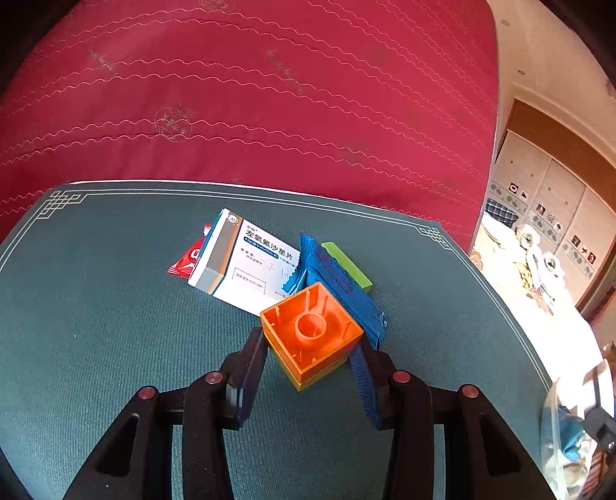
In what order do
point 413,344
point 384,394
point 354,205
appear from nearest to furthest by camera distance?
point 384,394, point 413,344, point 354,205

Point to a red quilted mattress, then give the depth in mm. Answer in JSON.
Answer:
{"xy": [250, 96], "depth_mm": 291}

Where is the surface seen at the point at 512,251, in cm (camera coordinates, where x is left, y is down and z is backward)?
(-98.1, -9.4, -84.0)

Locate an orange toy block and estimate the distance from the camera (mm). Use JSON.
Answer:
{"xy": [313, 332], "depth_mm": 97}

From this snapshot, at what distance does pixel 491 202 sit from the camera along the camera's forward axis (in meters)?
0.989

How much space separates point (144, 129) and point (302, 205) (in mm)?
282

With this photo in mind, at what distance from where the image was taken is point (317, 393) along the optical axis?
144mm

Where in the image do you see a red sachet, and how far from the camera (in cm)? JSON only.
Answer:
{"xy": [186, 262], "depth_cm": 16.2}

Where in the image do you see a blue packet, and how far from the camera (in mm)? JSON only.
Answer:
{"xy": [339, 284], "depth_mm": 162}

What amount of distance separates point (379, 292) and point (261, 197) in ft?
0.673

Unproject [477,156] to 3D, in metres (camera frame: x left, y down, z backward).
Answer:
(-0.533, -0.363, -0.553)

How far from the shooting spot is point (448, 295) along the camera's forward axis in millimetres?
285

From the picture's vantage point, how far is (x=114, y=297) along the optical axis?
140mm

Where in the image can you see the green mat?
(96, 307)

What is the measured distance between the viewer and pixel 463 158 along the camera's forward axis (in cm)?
52.5

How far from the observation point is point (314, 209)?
34.4 cm

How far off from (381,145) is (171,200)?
0.392m

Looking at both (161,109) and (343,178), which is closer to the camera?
(161,109)

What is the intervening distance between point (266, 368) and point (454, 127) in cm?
69.3

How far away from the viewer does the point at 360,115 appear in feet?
1.225

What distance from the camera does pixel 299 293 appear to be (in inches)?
4.07

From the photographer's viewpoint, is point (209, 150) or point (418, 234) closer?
point (209, 150)

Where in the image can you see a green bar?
[346,265]
